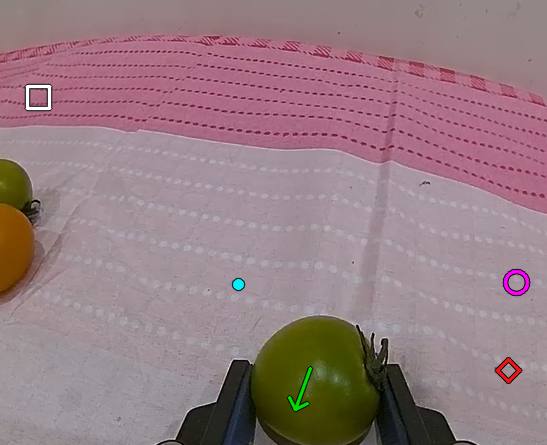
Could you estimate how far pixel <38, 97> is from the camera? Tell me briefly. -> Somewhere near 11.1 inches.
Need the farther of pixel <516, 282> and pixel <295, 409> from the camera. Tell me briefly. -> Pixel <516, 282> is farther.
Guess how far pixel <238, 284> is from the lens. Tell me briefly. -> Close to 6.0 inches.
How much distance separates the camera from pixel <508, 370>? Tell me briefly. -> The depth is 4.8 inches.
